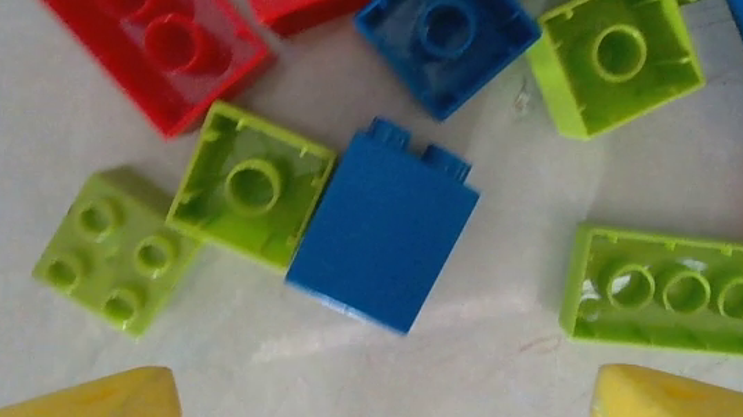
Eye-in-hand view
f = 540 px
Which way would a fan aimed from the blue brick at column 381, row 221 at the lime green brick at column 252, row 184 push the air, right or left as seen by the camera? Answer in JSON.
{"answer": "left"}
Reading across the image the way English is read, which one comes later, the long green brick at column 685, row 292 or the blue brick at column 381, row 221? Answer in JSON.
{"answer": "the long green brick"}
If I exchange the positions of the lime green brick at column 252, row 184 and the long green brick at column 685, row 292, which way does the long green brick at column 685, row 292 travel in this photo, left or right? Answer in JSON.
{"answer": "left"}
